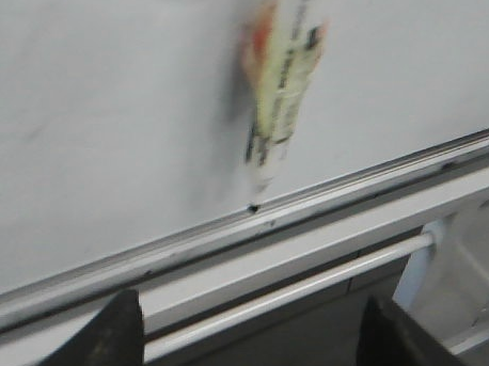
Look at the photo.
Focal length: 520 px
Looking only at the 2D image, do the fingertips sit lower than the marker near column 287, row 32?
yes

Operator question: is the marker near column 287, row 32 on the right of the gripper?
yes

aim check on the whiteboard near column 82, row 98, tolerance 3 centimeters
no

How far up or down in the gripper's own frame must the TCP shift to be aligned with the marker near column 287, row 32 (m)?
0.058 meters up

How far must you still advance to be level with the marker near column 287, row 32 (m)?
0.065 meters

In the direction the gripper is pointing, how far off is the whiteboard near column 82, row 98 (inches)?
2.8 inches

